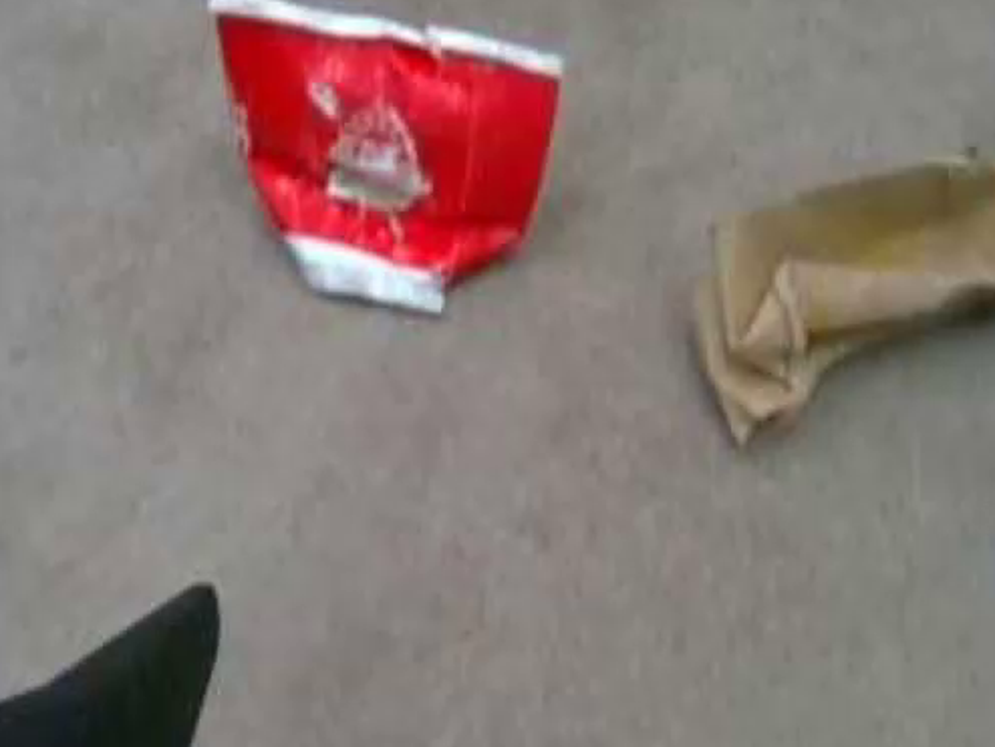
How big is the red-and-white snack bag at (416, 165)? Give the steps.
Physical size ≈ 14.6 cm
Edges: (237, 133), (538, 188)
Size in pixels = √((538 − 237)² + (188 − 133)²) = 306 px
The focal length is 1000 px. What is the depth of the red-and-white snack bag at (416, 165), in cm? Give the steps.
Depth = focal length × physical size ÷ size in pixels = 1000 × 14.6 ÷ 306 = 47.7 cm
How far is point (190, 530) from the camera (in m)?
0.402
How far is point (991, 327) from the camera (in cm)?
48.4
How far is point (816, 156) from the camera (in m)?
0.554
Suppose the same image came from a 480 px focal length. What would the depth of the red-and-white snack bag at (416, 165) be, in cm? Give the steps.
Depth = focal length × physical size ÷ size in pixels = 480 × 14.6 ÷ 306 = 22.9 cm
